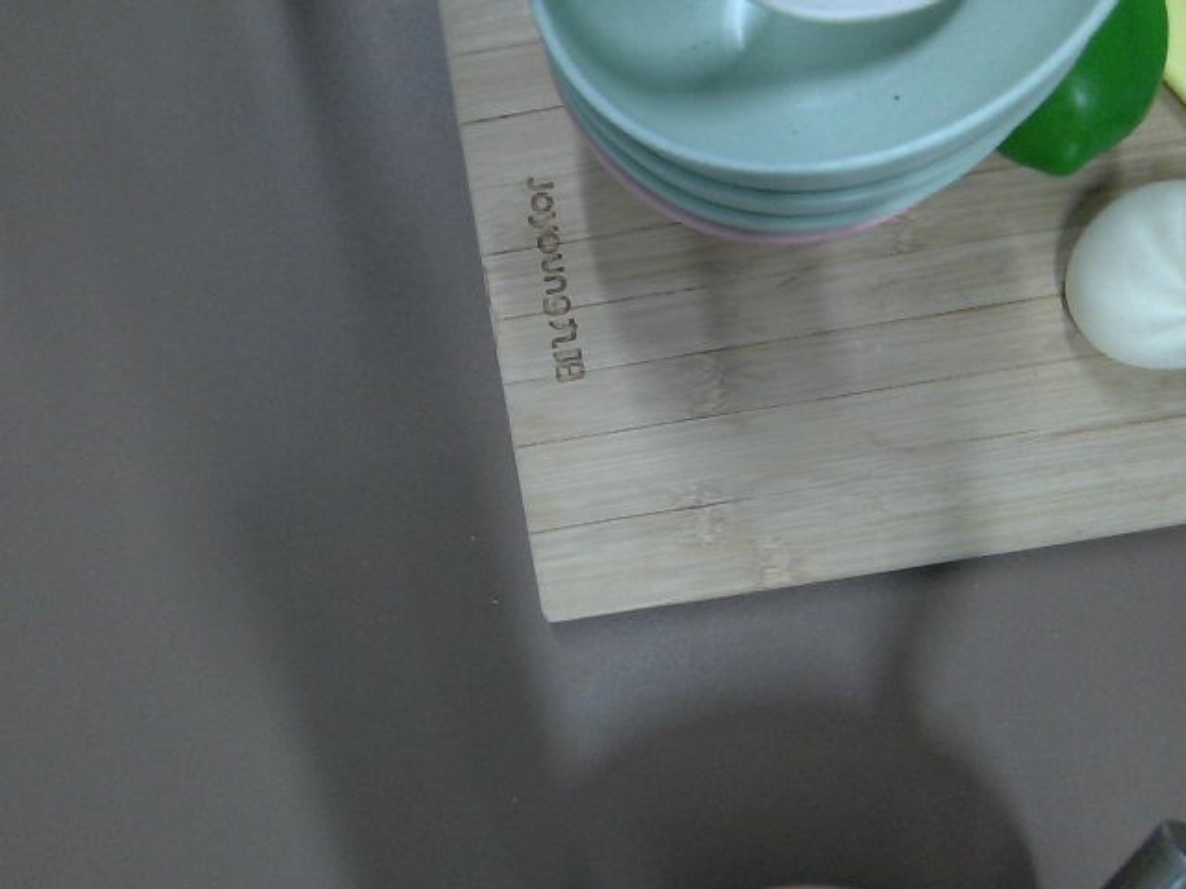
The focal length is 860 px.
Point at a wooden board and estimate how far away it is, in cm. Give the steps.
Location: (883, 399)
Opposite edges: (493, 311), (1080, 225)
Size in the image = √((1080 − 493)² + (311 − 225)²) = 593 px
Actual size ≈ 20.3 cm
Distance = focal length × actual size / size in the image = 860 × 20.3 / 593 = 29.4 cm
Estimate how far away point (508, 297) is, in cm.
29.7
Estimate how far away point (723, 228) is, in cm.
22.6
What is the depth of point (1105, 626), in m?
0.317
